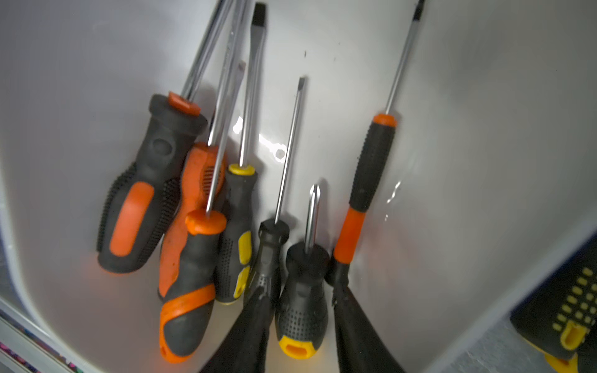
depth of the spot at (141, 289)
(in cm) 12.0 centimetres
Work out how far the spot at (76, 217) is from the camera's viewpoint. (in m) 0.095 metres
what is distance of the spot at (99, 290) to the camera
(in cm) 10.6 centimetres
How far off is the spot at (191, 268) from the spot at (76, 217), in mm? 54 millimetres
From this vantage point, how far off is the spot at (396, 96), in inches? 4.1 inches
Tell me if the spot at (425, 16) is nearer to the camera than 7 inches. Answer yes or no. yes
